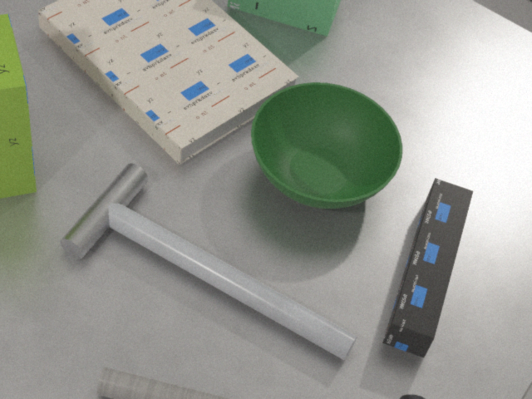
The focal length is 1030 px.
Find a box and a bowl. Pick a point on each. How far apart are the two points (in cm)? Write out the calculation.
Box: at (428, 268), depth ≈ 98.3 cm
Bowl: at (326, 145), depth ≈ 110.2 cm
Gap in the image plane ≈ 15.3 cm
Depth gap = 110.2 - 98.3 = 11.9 cm
Straight-line distance = sqrt(gap in the image plane^2 + depth gap^2) = sqrt(15.3^2 + 11.9^2) = 19.4 cm
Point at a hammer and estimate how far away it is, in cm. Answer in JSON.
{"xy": [195, 261], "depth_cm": 97.4}
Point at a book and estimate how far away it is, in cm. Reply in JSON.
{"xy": [169, 65], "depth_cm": 111.3}
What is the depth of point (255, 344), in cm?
95.6
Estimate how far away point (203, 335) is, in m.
0.95
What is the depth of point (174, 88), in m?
1.09
